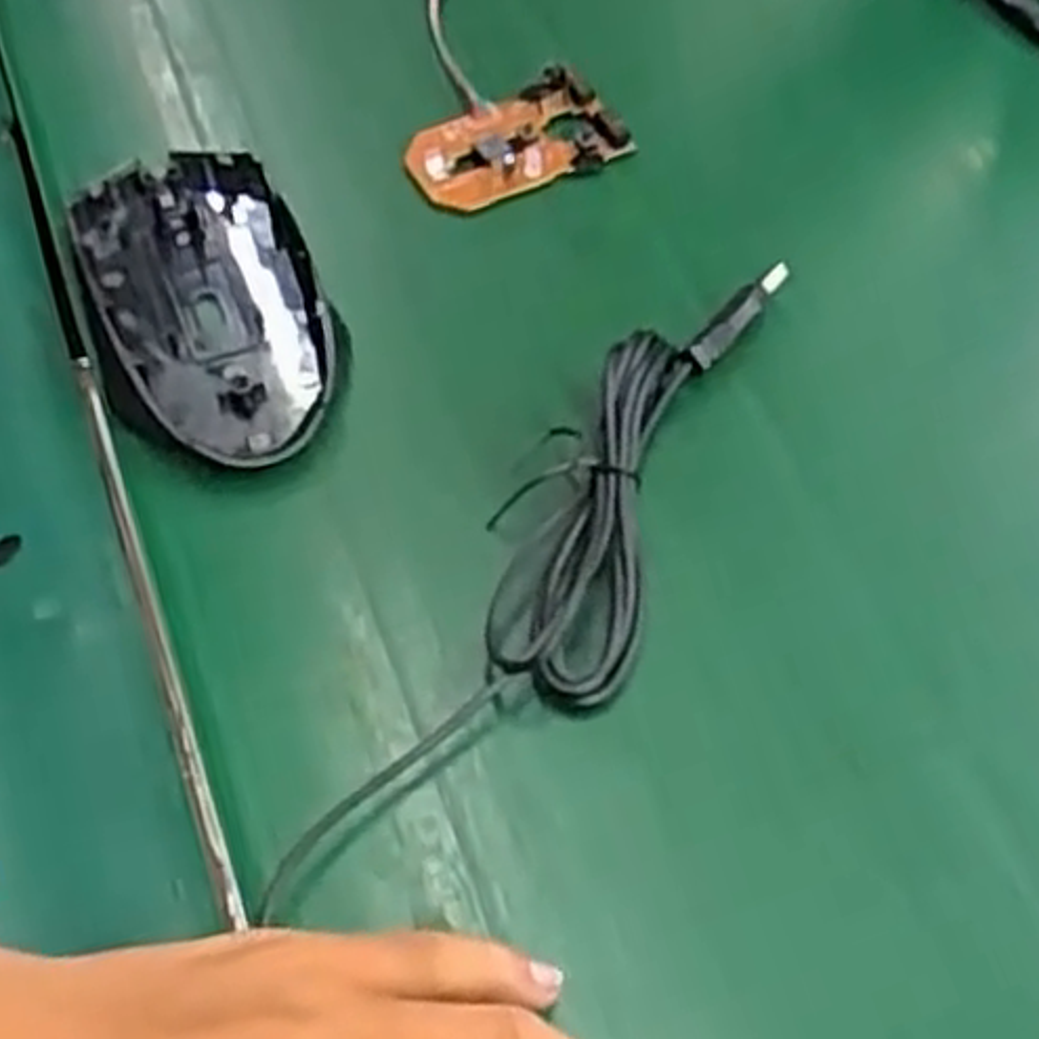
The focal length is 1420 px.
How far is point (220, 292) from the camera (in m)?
0.395
